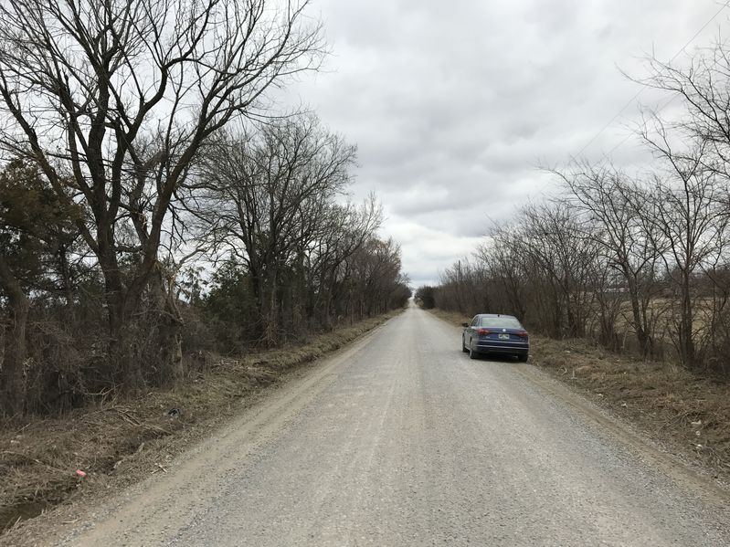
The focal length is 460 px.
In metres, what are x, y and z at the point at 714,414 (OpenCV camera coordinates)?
(5.17, 2.09, 6.84)

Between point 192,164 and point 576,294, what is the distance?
15.9 meters

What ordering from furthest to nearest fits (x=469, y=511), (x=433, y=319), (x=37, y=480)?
(x=433, y=319), (x=37, y=480), (x=469, y=511)

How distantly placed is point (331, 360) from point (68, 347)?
32.3 ft

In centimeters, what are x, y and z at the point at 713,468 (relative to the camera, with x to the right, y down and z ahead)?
(394, 221, 523)

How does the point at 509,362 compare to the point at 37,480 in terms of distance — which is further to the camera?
the point at 509,362

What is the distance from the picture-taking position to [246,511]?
402cm

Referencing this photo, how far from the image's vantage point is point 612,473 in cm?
493

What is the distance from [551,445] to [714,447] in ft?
6.72

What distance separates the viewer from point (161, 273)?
1062cm

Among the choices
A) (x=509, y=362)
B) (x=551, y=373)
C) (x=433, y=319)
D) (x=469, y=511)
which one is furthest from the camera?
(x=433, y=319)

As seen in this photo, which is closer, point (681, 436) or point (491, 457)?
point (491, 457)

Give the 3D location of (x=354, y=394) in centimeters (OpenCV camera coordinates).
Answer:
(-23, 250, 948)

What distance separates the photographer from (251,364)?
544 inches

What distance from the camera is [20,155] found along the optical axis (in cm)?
737

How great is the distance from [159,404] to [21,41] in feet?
20.8

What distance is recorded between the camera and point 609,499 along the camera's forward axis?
4234mm

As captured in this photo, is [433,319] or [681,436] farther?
[433,319]

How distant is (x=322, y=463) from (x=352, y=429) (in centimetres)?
149

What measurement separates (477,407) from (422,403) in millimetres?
987

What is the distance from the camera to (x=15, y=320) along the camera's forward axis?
7.03m

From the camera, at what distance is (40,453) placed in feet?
17.9

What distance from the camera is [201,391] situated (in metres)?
9.62
